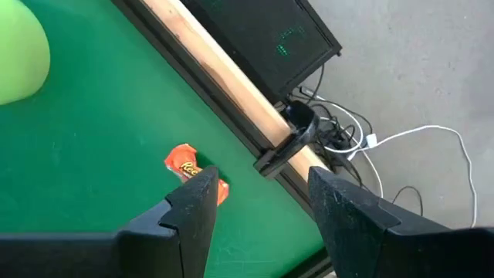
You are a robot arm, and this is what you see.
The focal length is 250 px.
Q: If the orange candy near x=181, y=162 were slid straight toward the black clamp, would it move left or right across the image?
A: right
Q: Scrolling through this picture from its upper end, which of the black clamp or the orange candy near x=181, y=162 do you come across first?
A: the black clamp
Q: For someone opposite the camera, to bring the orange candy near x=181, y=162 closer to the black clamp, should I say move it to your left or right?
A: left
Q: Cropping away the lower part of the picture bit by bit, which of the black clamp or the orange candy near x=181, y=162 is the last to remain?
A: the black clamp
